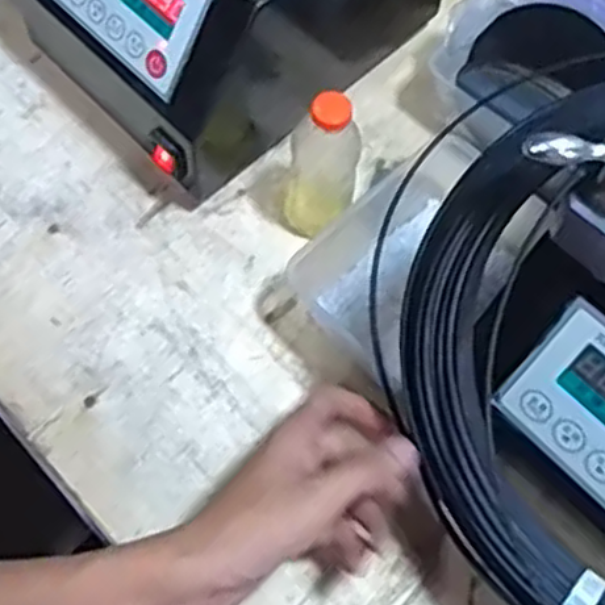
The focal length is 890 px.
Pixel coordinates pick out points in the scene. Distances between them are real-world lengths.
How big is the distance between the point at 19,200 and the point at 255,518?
0.347 meters

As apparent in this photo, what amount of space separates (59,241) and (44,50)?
0.567ft

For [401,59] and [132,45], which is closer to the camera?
[132,45]

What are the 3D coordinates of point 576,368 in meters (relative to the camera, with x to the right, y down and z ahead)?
(0.145, 0.033, 0.489)

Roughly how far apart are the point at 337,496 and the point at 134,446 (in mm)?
178

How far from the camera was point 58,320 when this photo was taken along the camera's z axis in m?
0.655

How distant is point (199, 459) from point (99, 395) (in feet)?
0.273

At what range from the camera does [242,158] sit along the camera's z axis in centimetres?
71.3

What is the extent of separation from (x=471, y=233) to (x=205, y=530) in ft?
0.672

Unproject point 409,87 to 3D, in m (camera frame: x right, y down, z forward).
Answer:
(0.093, -0.186, 0.754)

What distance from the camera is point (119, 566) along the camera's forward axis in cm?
46.2

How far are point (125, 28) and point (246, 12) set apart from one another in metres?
0.112

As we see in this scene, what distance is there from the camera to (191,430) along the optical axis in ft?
2.056

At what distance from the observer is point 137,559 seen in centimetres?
46.7

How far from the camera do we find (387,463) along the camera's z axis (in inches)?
20.27

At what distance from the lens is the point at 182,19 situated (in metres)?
0.566

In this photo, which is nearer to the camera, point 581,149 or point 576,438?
point 581,149

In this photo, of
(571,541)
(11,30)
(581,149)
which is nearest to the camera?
(581,149)

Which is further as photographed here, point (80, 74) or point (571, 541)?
point (80, 74)

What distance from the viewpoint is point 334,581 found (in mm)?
594

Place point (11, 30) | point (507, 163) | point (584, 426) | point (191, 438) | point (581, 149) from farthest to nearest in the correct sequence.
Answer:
1. point (11, 30)
2. point (191, 438)
3. point (584, 426)
4. point (507, 163)
5. point (581, 149)

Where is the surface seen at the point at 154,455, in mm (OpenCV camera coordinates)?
(-100, 100, 620)

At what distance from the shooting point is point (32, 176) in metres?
0.701
